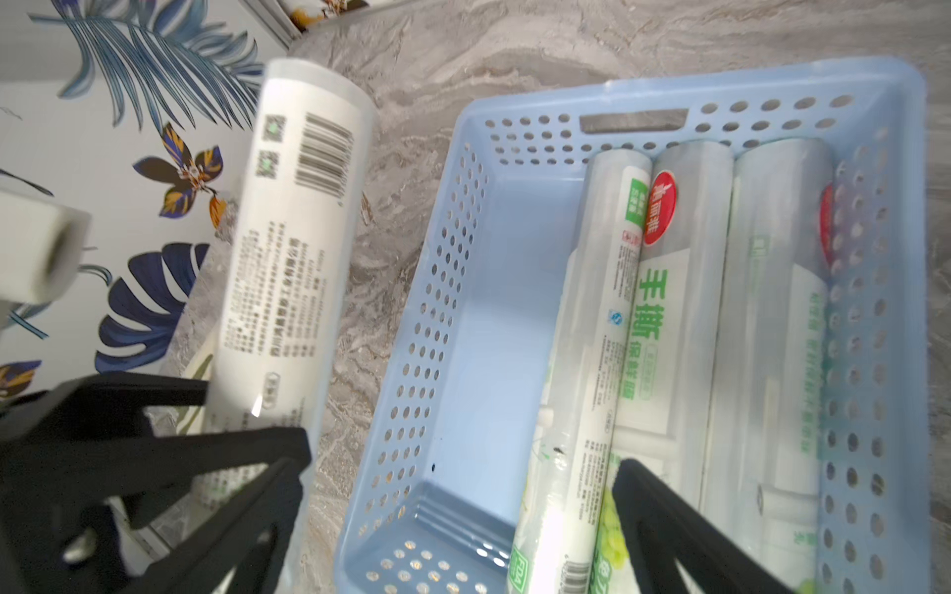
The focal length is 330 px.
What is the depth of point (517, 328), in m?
0.292
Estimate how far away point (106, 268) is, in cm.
47.4
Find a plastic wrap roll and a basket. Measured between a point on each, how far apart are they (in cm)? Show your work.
Plastic wrap roll: pixel (553, 551), depth ≈ 19.9 cm
Basket: pixel (431, 520), depth ≈ 27.2 cm
Difference across the image ≈ 8.5 cm
Depth difference = 27.2 − 19.9 = 7.3 cm
Distance = √(difference across the image² + depth difference²) = √(8.5² + 7.3²) = 11.2 cm
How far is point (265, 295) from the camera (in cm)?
13.1
